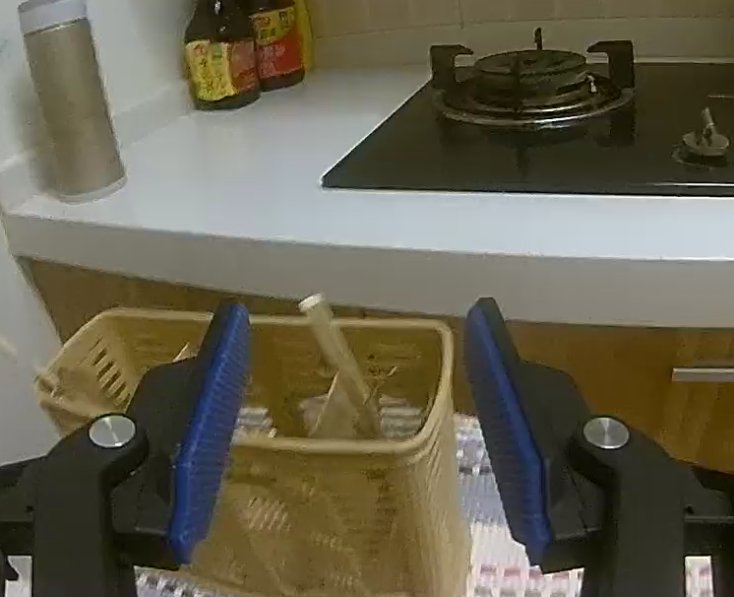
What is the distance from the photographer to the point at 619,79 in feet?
1.876

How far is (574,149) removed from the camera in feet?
1.588

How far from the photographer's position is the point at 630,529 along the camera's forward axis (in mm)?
67

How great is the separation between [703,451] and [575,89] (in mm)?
378

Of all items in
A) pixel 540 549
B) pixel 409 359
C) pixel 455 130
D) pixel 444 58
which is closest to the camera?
pixel 540 549

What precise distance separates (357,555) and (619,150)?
15.07 inches

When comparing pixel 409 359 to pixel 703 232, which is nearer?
pixel 409 359

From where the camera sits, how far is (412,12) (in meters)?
0.861

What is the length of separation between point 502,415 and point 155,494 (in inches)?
2.09

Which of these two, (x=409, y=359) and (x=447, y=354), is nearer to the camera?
(x=447, y=354)

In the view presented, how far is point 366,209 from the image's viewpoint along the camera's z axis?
1.475 feet

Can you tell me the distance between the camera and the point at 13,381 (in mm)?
597

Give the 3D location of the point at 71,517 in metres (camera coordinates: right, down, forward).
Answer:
(-0.036, 0.029, 0.067)

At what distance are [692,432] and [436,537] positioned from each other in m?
0.274

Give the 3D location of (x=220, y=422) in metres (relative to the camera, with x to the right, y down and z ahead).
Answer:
(-0.024, 0.021, 0.096)

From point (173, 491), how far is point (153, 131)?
2.486 feet

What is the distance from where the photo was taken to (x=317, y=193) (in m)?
0.488

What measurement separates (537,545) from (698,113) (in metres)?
0.570

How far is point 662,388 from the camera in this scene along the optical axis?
396 mm

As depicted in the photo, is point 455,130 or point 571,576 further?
point 455,130

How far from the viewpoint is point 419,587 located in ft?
0.876

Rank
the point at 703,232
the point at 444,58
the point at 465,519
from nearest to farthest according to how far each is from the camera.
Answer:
1. the point at 465,519
2. the point at 703,232
3. the point at 444,58

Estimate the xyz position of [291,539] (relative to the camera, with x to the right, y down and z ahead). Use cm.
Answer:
(-3.2, 10.9, 25.5)
